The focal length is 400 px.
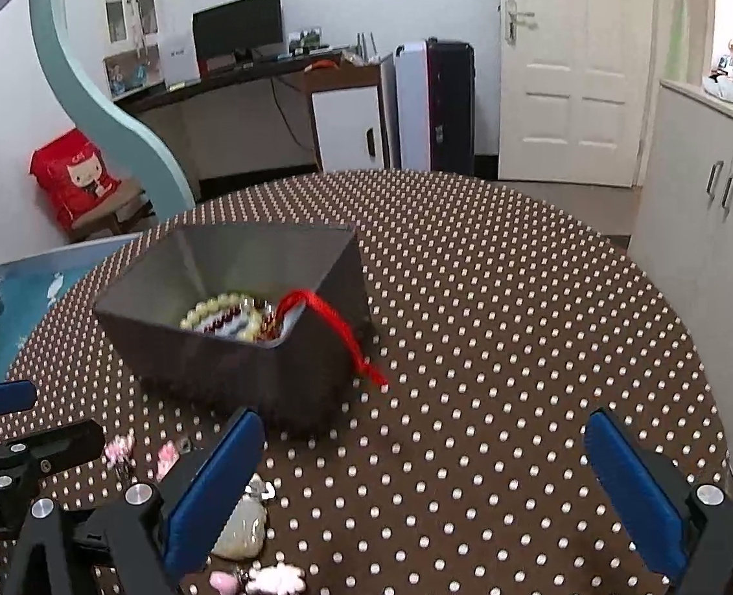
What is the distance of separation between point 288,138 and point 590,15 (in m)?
1.791

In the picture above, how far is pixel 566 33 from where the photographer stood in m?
1.485

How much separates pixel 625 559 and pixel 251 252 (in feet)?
0.889

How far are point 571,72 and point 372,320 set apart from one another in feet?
6.739

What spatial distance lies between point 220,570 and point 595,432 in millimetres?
165

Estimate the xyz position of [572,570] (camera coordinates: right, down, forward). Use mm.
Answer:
(80, 113, 120)

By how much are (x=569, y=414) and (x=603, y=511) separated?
5.8 centimetres

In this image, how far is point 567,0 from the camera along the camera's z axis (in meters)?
1.372

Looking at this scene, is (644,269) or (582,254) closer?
(582,254)

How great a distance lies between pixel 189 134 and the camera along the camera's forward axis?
2240 millimetres

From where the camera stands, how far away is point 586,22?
4.648ft

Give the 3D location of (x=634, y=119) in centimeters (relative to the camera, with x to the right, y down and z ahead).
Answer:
(142.5, -99.5, 166.7)

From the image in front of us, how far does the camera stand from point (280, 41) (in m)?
1.758

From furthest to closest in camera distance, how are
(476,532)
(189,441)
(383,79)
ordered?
(383,79) → (189,441) → (476,532)

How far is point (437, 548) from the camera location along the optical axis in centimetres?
14.2

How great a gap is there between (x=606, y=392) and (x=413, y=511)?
4.78 inches

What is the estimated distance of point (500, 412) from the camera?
19.1cm

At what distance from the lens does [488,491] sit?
0.519ft

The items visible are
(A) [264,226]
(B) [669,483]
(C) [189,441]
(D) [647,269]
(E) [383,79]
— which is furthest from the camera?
(E) [383,79]

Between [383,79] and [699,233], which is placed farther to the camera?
[383,79]

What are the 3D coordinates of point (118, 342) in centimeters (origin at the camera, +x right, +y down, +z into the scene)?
(-15.2, 2.6, 20.9)

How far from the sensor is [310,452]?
0.190 meters

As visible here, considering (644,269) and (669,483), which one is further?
(644,269)
